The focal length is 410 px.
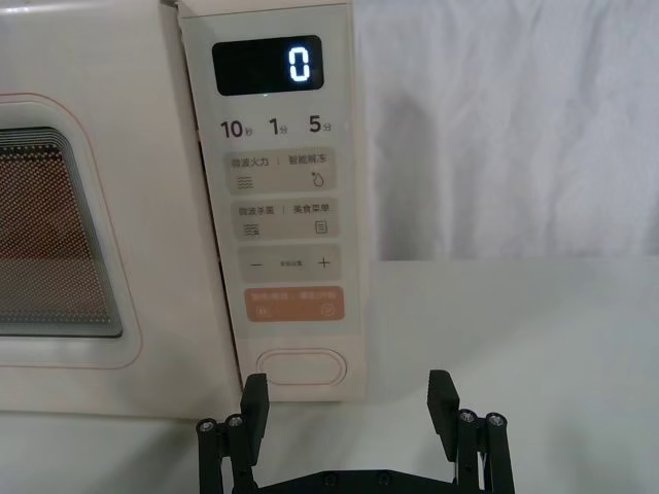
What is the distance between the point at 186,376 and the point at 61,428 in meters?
0.098

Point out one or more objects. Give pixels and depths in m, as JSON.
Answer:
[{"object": "orange key", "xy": [293, 305], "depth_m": 0.242}, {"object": "control panel", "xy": [283, 197], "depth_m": 0.217}, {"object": "display", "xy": [268, 67], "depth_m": 0.193}, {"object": "wide blank pill button", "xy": [303, 367], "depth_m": 0.260}]

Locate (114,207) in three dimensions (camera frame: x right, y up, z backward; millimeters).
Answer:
(-120, 24, -227)

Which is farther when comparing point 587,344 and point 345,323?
point 587,344

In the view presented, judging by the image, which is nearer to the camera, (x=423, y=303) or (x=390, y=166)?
(x=423, y=303)

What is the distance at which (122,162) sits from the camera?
0.217 metres

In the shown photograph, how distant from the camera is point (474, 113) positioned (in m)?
0.508

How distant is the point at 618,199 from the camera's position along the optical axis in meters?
0.533

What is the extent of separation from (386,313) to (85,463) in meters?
0.261

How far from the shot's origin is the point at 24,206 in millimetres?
227

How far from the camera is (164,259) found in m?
0.237

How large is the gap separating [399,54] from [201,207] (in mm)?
376

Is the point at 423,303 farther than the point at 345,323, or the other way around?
the point at 423,303

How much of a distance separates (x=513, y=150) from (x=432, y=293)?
23.9 cm

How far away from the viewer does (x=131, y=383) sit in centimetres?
27.5

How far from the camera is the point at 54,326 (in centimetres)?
26.7

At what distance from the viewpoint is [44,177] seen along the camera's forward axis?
0.715 feet

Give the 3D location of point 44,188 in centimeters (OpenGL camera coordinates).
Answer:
(-15.6, 3.3, -22.1)
